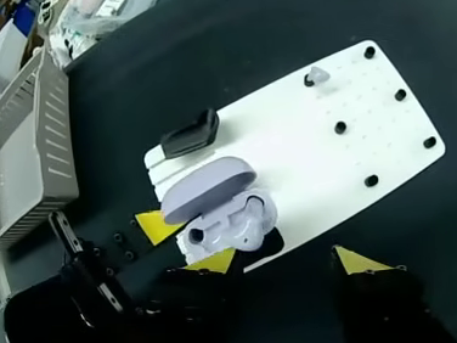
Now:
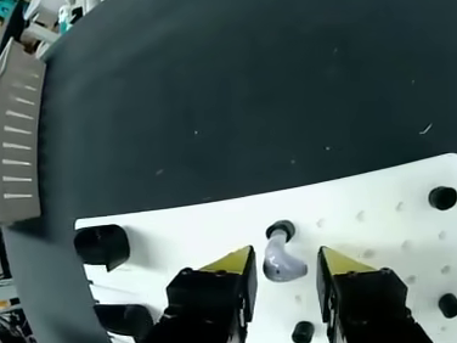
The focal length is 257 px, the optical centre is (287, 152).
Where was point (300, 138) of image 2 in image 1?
[301, 51]
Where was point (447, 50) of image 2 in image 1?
[352, 9]
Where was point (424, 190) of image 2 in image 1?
[361, 54]
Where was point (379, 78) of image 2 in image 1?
[326, 24]
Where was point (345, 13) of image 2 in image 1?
[303, 4]
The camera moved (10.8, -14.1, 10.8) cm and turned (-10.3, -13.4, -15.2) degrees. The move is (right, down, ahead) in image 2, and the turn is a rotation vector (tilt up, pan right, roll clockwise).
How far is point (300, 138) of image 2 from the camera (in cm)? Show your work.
Match in image 1: (301, 51)
Lens distortion: too large to triangulate
Depth by eye ≈ 13.7 cm
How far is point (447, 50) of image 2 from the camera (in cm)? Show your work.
Match in image 1: (352, 9)
Lens distortion: too large to triangulate
Depth by eye ≈ 12.0 cm
